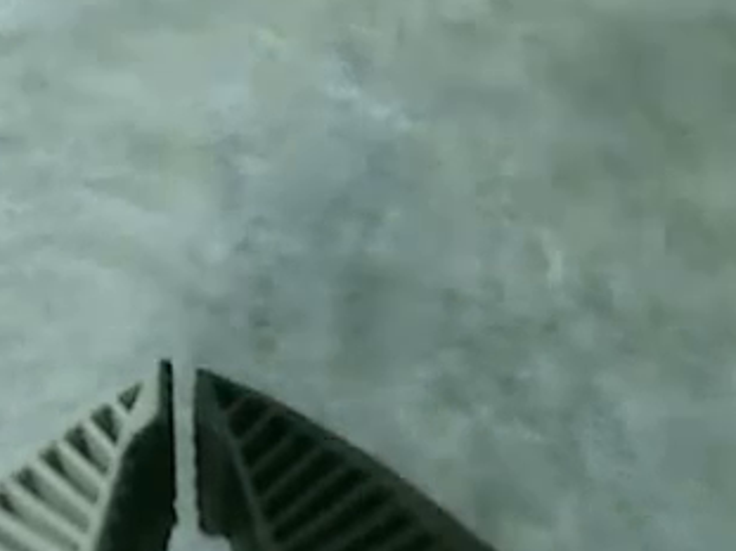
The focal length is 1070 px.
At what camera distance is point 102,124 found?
15.6 cm

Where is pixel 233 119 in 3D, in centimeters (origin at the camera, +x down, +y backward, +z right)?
(-2.3, -15.8, -2.0)

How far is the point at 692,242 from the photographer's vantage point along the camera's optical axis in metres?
0.157

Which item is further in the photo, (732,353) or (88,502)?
(732,353)

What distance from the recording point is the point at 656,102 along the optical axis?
0.160m

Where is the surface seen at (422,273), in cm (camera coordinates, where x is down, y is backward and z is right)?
(0.0, -15.5, 0.8)

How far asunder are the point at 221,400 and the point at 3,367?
4.6cm

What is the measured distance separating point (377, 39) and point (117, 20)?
40mm

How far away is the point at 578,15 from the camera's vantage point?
0.161m

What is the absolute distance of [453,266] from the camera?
0.510 ft

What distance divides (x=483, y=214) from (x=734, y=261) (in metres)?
0.035

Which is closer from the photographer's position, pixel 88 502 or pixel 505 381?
pixel 88 502

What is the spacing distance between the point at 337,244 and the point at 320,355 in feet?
0.053

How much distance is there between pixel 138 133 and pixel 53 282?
2.5cm

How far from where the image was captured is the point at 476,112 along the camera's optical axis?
0.522 ft

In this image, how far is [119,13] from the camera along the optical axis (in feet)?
0.520

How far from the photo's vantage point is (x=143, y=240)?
15.4cm

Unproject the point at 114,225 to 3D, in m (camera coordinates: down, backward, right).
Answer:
(-0.007, -0.154, -0.037)

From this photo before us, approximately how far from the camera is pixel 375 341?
153 mm

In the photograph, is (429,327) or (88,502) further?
(429,327)
